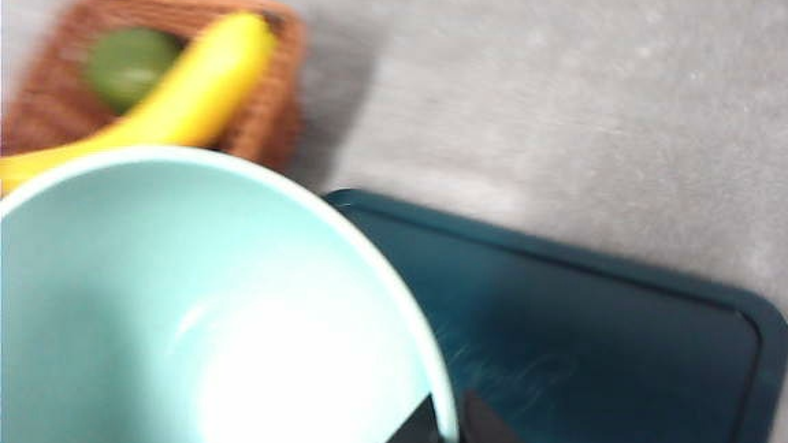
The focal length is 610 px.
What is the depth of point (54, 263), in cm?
14.8
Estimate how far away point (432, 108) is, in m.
0.39
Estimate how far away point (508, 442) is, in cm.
9.8
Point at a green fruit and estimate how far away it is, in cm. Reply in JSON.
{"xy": [125, 62], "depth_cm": 37.9}
